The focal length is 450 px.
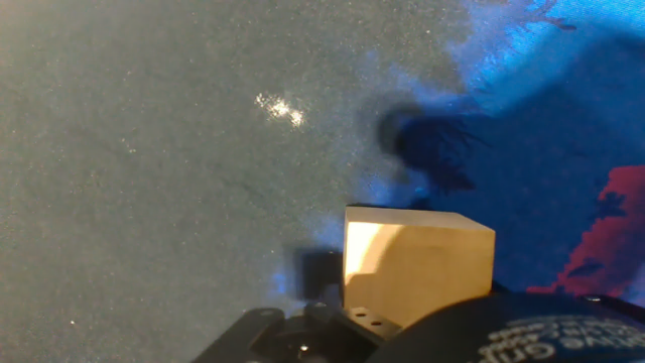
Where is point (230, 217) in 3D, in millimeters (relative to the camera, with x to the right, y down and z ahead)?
(-53, 18, 243)

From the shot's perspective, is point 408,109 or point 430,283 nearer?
point 430,283

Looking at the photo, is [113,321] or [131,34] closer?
[131,34]

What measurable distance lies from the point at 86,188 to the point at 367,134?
15.1 cm

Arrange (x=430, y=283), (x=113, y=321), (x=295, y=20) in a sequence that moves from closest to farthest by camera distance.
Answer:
(x=430, y=283)
(x=295, y=20)
(x=113, y=321)

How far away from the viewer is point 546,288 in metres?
0.247

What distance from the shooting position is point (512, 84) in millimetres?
233

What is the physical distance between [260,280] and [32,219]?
0.125m

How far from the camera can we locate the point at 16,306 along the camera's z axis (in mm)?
251

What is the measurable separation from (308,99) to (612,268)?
185mm

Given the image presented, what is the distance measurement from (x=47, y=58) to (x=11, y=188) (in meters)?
0.071

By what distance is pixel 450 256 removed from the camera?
0.586 ft

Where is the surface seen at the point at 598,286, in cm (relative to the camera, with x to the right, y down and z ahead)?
(14.5, 5.6, 24.7)

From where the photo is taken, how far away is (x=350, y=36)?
0.230m

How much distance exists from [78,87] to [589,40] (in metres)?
0.260

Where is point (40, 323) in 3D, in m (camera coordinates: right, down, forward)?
(-0.159, 0.077, 0.252)

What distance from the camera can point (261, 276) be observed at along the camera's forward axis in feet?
0.813

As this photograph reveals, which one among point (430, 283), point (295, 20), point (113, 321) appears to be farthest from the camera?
point (113, 321)

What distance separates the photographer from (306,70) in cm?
23.3

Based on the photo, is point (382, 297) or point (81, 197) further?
point (81, 197)

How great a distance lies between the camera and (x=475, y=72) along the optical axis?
0.763ft

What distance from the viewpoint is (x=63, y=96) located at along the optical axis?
23.5 centimetres

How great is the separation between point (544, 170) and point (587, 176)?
0.073ft
